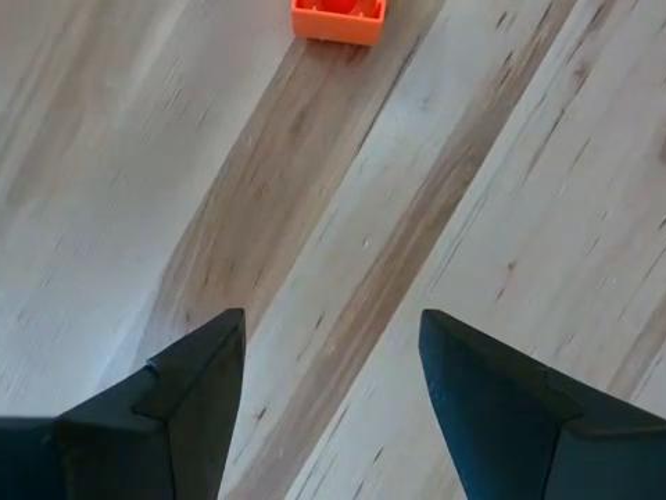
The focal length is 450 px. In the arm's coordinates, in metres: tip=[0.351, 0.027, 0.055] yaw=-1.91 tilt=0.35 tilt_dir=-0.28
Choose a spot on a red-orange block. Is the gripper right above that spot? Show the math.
Red-orange block: pixel (346, 21)
Where the gripper would land: (329, 303)
Error right in the picture ≈ 0.006 m
Error up in the picture ≈ 0.101 m
Picture right, in the arm's axes = (cos(yaw), sin(yaw)) = (cos(-1.91), sin(-1.91)) = (-0.333, -0.943)
Picture up, in the arm's axes = (-sin(yaw), cos(yaw)) = (0.943, -0.333)
Move = error right * picture right + error up * picture up = 0.006 * (-0.333, -0.943) + 0.101 * (0.943, -0.333) = (0.093, -0.039) m
Target = tip + move = (0.351, 0.027) + (0.093, -0.039) = (0.444, -0.012) m
Length of the move = sqrt(0.093^2 + (-0.039)^2) = 0.101 m
Lined up (within 0.02 m)? 0.101 >= 0.02, so no
